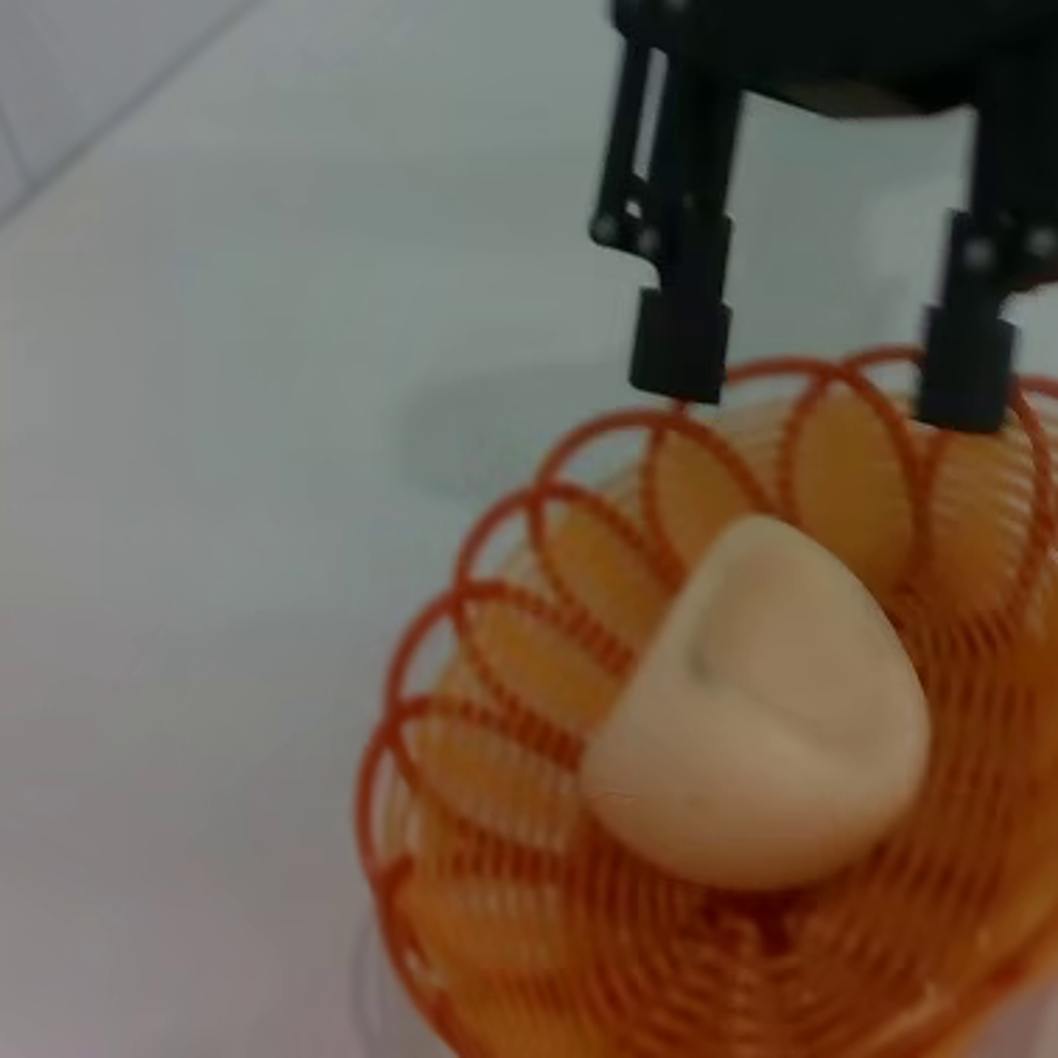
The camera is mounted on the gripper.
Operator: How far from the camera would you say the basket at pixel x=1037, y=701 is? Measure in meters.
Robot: It's about 0.317 meters away.
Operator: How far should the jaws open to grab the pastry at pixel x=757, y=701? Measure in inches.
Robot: Probably around 2.0 inches.
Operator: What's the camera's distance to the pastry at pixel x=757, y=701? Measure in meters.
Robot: Maybe 0.278 meters.
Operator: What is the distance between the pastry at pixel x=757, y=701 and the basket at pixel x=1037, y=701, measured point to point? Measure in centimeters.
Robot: Around 6.8 centimeters.
